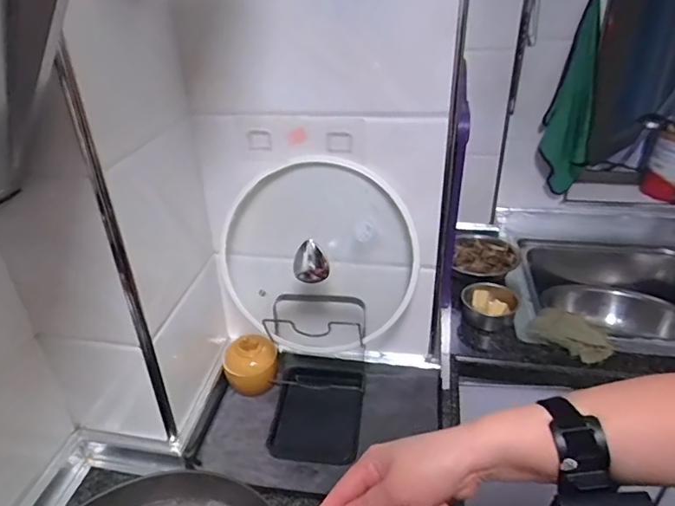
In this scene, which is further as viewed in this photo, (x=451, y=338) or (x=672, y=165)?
(x=672, y=165)

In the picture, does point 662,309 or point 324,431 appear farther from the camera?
point 662,309

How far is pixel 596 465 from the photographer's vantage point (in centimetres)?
37.5

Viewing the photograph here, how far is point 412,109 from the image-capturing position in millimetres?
702

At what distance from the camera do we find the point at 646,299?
131.9 centimetres

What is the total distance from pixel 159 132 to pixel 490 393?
78.8 cm

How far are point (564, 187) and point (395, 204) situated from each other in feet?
2.812

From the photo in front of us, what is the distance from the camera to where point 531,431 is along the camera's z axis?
39.2 cm

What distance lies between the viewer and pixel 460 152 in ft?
2.440

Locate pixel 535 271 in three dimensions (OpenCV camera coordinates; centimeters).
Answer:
(54.4, 5.1, 138.5)

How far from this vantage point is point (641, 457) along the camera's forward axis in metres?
0.382

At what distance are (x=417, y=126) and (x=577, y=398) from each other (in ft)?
1.353

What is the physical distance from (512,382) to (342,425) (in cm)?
35.5

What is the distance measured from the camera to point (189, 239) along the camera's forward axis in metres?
0.849

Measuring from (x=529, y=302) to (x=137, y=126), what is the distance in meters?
0.868

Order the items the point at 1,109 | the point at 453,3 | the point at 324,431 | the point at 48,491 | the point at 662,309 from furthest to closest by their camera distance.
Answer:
the point at 662,309 > the point at 324,431 > the point at 48,491 > the point at 453,3 > the point at 1,109

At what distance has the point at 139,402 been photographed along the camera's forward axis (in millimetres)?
772

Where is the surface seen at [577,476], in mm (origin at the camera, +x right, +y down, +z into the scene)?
(181, 169, 382)

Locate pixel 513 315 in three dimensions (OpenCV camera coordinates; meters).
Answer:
(0.365, 0.130, 1.046)

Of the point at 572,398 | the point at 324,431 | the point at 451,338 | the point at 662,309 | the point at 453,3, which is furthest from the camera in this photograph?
the point at 662,309

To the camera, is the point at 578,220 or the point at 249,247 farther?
the point at 578,220

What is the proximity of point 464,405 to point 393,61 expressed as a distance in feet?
2.312

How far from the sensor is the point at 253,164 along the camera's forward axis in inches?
30.09
